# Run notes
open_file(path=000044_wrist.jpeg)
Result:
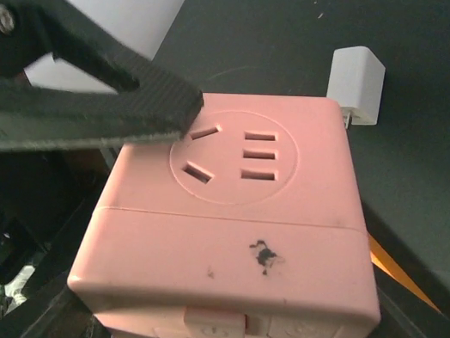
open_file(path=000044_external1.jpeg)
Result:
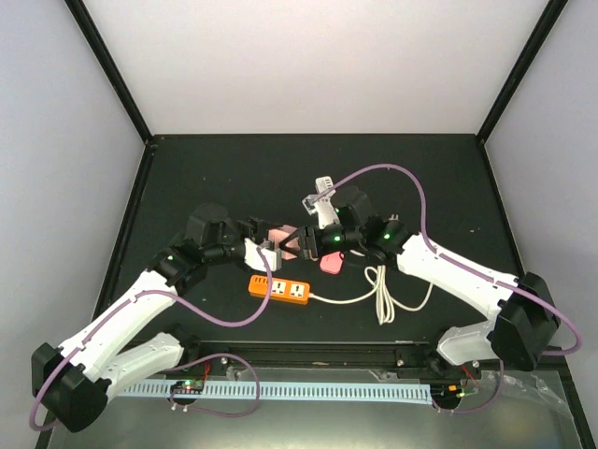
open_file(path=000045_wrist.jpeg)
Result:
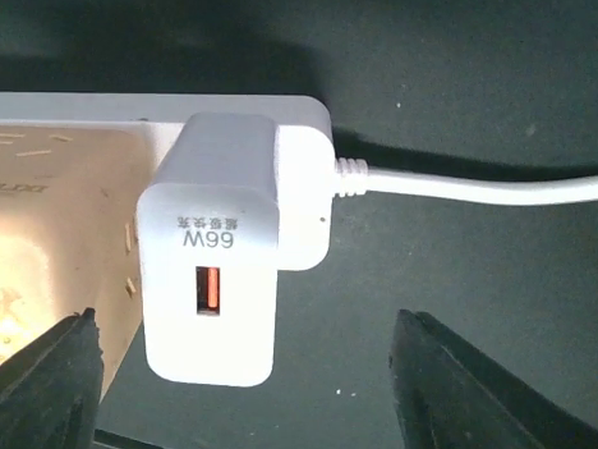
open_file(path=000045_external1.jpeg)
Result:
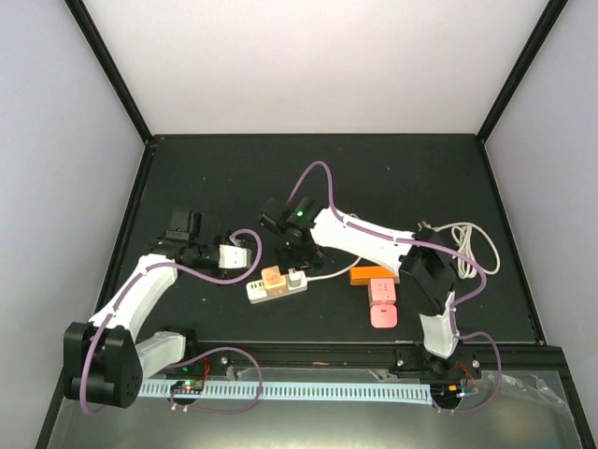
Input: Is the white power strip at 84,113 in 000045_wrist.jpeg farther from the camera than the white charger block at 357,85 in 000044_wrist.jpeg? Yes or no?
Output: no
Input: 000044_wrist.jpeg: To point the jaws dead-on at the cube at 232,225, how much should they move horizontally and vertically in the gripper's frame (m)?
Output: right 0.002 metres / up 0.023 metres
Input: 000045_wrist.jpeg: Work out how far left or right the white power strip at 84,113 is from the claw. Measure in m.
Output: left 0.048 metres
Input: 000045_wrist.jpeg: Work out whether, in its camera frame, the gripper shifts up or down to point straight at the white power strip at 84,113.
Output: up
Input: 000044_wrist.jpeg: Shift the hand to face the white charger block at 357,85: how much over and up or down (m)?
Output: right 0.106 metres / up 0.003 metres
